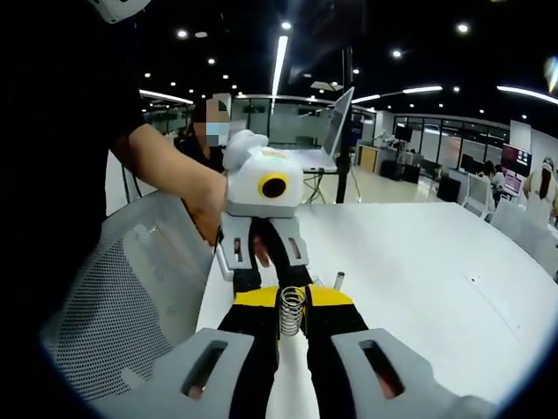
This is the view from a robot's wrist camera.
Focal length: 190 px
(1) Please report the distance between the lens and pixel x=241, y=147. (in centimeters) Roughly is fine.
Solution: 17 centimeters
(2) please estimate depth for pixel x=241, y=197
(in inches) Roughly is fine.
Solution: 7 inches
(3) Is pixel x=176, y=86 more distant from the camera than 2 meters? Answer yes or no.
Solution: yes
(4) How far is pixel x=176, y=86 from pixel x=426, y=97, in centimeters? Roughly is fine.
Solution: 732 centimeters
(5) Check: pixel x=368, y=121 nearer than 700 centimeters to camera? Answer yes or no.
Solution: yes
